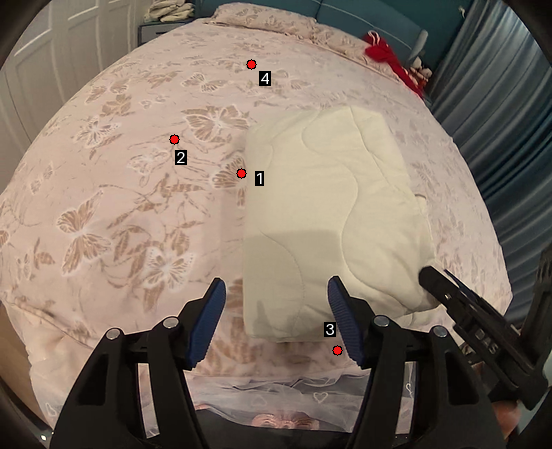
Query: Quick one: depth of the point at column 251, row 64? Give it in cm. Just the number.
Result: 57.3
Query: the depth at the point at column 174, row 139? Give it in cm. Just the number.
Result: 33.8
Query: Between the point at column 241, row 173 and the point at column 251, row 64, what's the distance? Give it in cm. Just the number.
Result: 51.9
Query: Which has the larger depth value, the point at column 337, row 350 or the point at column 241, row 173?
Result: point at column 241, row 173
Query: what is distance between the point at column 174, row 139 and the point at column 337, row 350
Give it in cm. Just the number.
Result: 43.6
